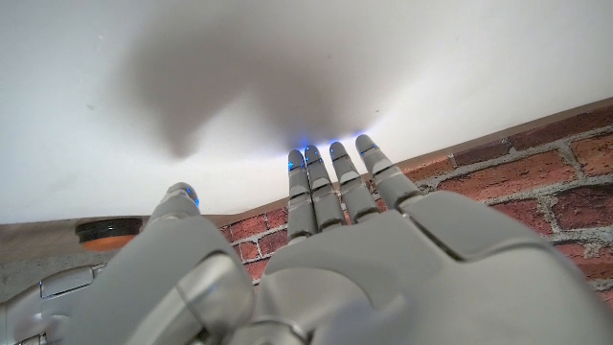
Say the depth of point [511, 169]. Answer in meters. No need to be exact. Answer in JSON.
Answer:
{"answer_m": 0.40}
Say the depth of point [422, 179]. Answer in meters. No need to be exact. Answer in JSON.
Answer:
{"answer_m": 0.48}
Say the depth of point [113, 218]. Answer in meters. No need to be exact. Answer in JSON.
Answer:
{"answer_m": 0.35}
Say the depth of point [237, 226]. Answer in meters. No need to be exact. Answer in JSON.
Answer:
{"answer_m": 0.84}
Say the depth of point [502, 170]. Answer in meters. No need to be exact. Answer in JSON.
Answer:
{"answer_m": 0.40}
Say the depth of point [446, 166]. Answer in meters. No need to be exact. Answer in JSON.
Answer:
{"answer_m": 0.46}
